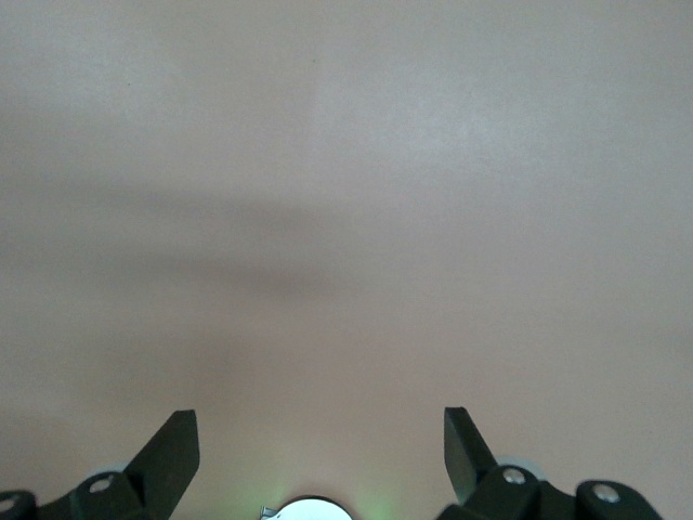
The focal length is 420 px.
The z-distance from the camera to the surface at 615,233 is 0.58 m.
The z-distance from the camera to the surface at 10,338 is 0.65 m.
The z-distance from the camera to the surface at 293,490 is 0.70 m.
The z-distance from the camera to the surface at 335,313 is 0.62 m.
